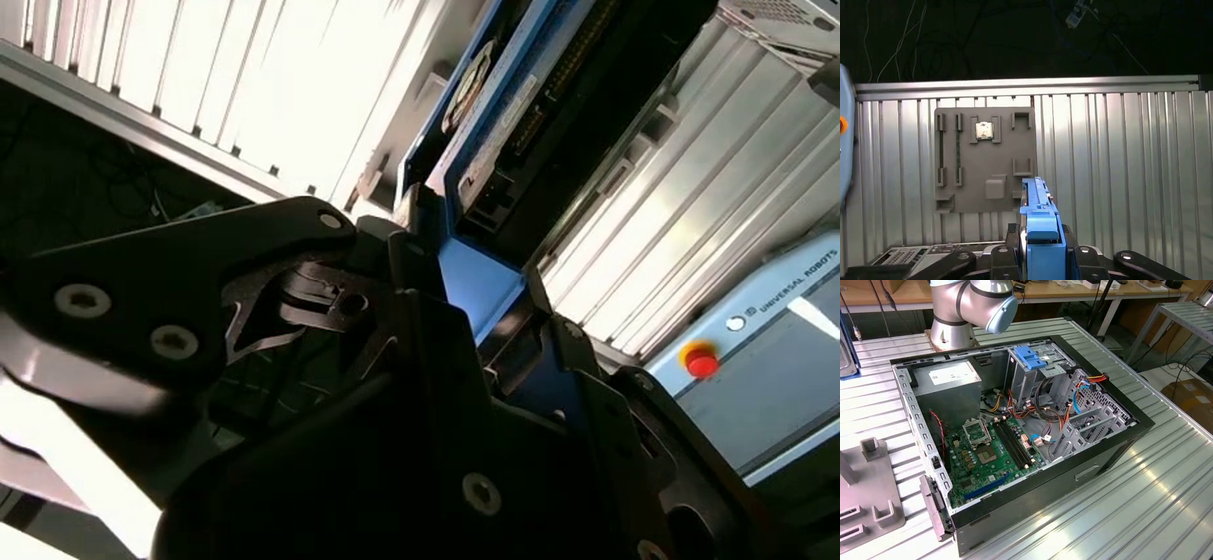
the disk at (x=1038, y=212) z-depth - 14.0 centimetres
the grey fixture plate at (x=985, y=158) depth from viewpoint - 47.5 centimetres
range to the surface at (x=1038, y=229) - 12.6 centimetres
